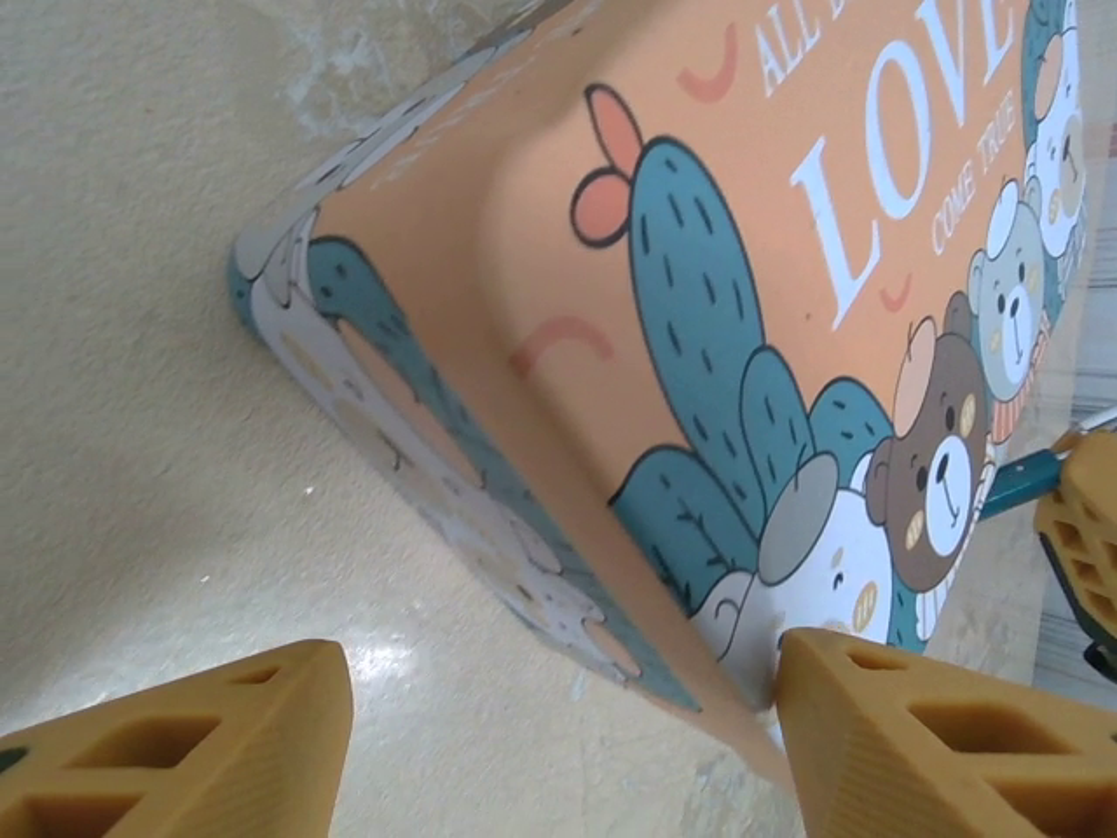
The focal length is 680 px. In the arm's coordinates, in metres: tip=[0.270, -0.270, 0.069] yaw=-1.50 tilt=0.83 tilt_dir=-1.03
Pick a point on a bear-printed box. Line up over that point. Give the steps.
Bear-printed box: at (681, 297)
Where the gripper would land: (367, 568)
Offset right in the image ≈ -0.004 m
Offset up in the image ≈ 0.049 m
Image right, in the arm's axes = (cos(yaw), sin(yaw)) = (cos(-1.50), sin(-1.50)) = (0.071, -0.997)
Image up, in the arm's axes = (-sin(yaw), cos(yaw)) = (0.997, 0.071)
Move = offset right · image right + offset up · image up = -0.004 · (0.071, -0.997) + 0.049 · (0.997, 0.071) = (0.049, 0.007) m
Target = tip + move = (0.270, -0.270) + (0.049, 0.007) = (0.319, -0.263) m
Length of the move = √(0.049² + 0.007²) = 0.049 m
Lined up before moving (within 0.02 m)? 0.049 ≥ 0.02, so no
